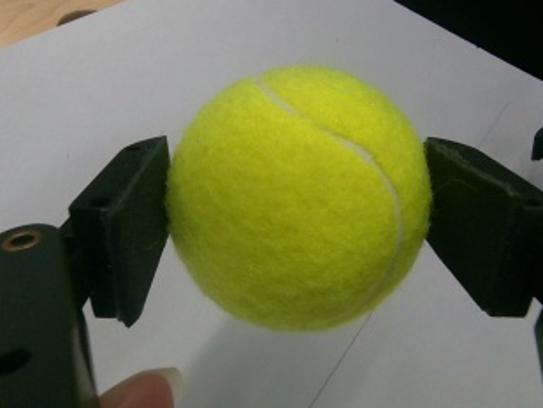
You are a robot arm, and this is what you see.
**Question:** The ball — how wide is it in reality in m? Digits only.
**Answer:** 0.065

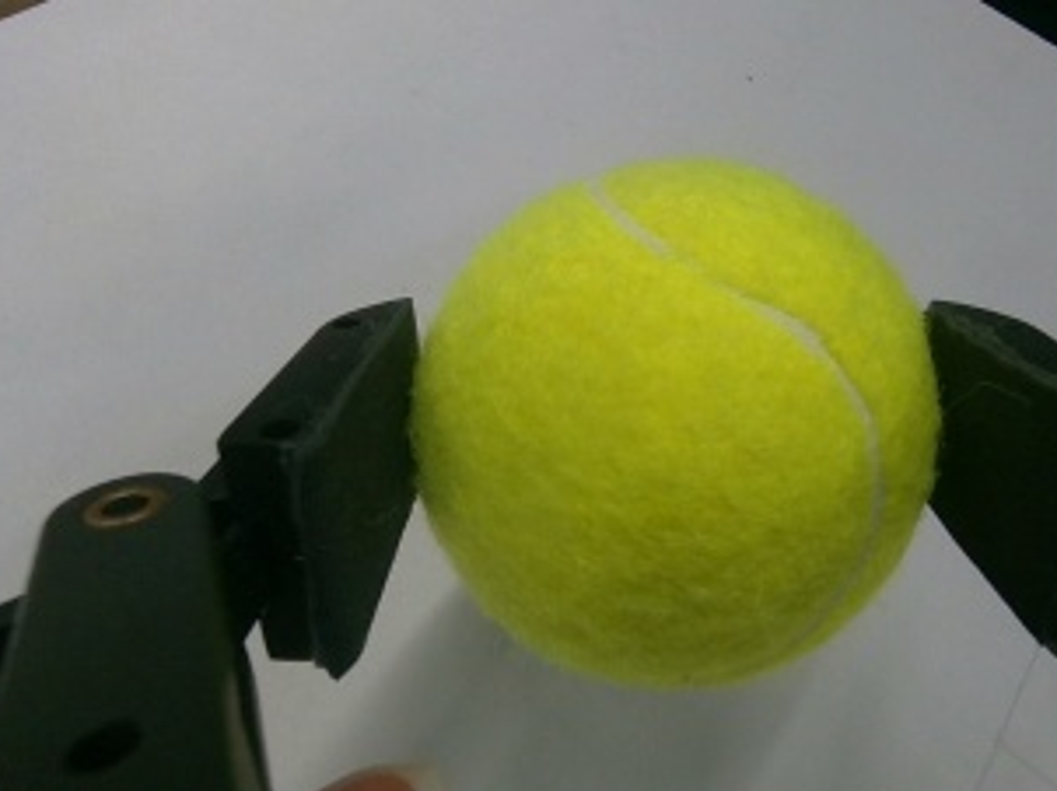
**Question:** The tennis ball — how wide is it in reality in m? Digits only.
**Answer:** 0.067

